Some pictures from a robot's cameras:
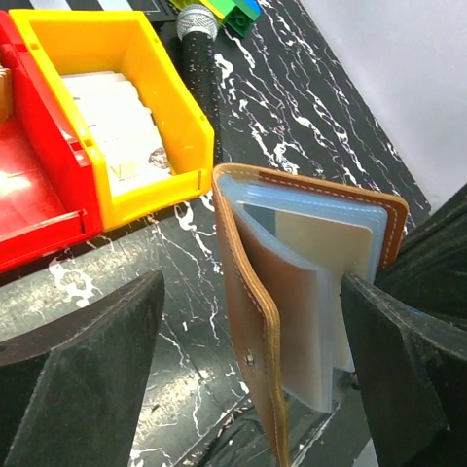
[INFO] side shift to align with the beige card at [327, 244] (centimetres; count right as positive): 3
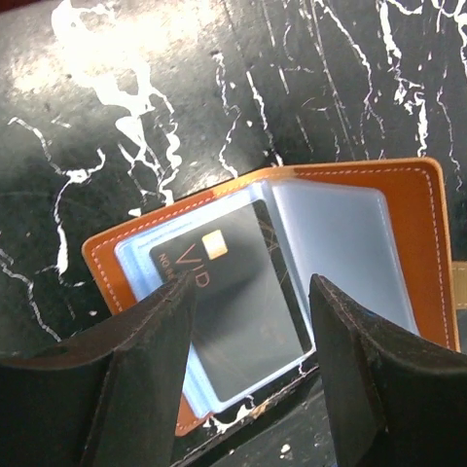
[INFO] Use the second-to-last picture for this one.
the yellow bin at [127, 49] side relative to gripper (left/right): left
